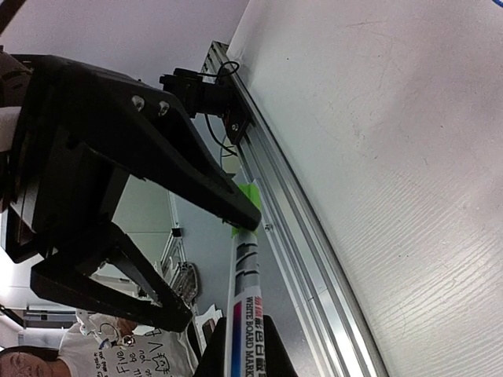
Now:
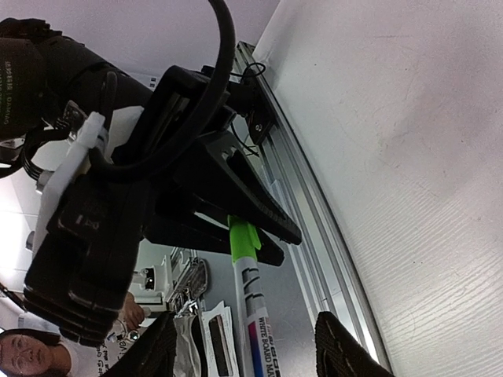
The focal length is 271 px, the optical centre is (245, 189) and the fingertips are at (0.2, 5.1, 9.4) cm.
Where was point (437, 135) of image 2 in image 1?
[415, 122]
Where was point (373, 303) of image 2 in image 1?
[361, 300]
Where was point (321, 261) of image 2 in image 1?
[306, 261]
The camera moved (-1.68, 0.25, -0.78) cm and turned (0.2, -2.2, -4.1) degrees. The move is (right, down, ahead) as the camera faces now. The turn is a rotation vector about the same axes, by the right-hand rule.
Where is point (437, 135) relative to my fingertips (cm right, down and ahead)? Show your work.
In image 1: (415, 122)
Lens distortion: too large to triangulate
Estimated depth ≈ 21.3 cm
Right of the camera ≈ 18.5 cm
Down from the camera ≈ -5.2 cm
Offset = (right, down, depth) - fingertips = (18.5, -5.2, 21.3) - (0.2, 5.1, 9.4) = (18.3, -10.3, 11.9) cm
Would the fingertips close on that exact spot? no
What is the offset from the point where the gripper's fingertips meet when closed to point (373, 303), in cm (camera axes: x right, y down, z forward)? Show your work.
In image 1: (361, 300)
Lens distortion: too large to triangulate
Estimated depth ≈ 25.9 cm
Right of the camera ≈ 14.2 cm
Down from the camera ≈ 12.6 cm
Offset = (right, down, depth) - fingertips = (14.2, 12.6, 25.9) - (0.2, 5.1, 9.4) = (14.0, 7.5, 16.5) cm
Would the fingertips close on that exact spot? no
